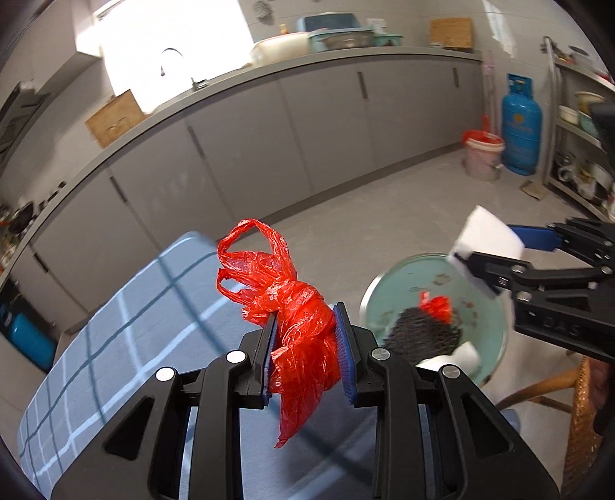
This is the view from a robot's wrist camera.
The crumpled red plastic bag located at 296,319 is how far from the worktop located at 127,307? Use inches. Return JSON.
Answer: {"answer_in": 13.7}
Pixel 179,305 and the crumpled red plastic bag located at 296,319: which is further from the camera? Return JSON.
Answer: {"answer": "pixel 179,305"}
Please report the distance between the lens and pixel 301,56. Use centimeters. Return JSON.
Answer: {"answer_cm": 76.9}
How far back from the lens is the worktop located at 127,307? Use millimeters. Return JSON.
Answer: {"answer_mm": 302}
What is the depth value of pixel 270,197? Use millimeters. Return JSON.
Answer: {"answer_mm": 1147}
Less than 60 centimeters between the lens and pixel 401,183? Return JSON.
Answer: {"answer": false}
